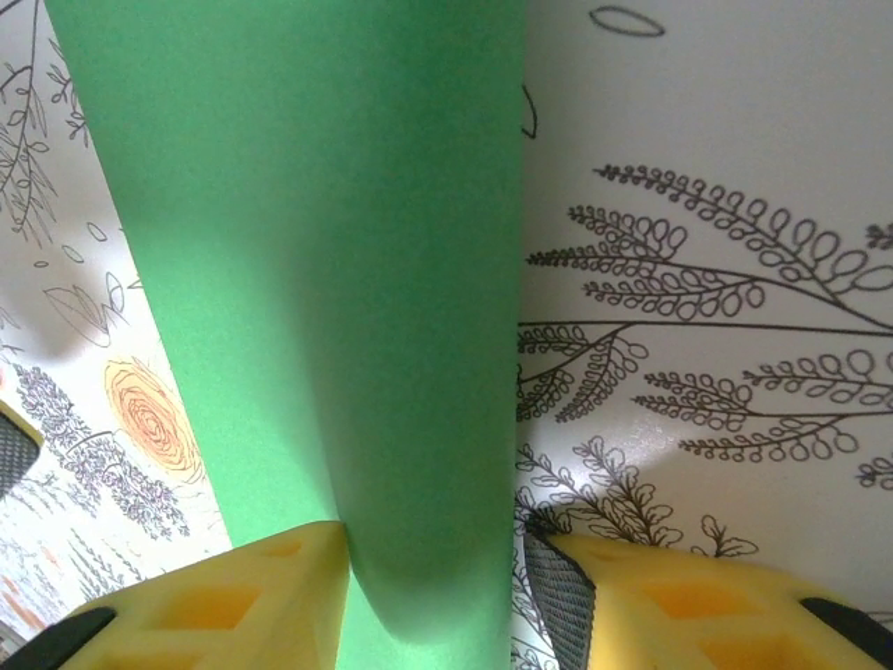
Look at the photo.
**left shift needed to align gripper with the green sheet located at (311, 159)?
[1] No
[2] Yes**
2

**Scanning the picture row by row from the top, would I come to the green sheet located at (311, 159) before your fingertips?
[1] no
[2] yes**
2

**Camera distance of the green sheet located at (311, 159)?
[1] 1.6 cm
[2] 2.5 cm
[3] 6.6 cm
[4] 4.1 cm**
3

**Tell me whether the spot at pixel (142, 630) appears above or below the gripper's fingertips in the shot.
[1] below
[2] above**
1

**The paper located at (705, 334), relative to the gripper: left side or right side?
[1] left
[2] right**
2

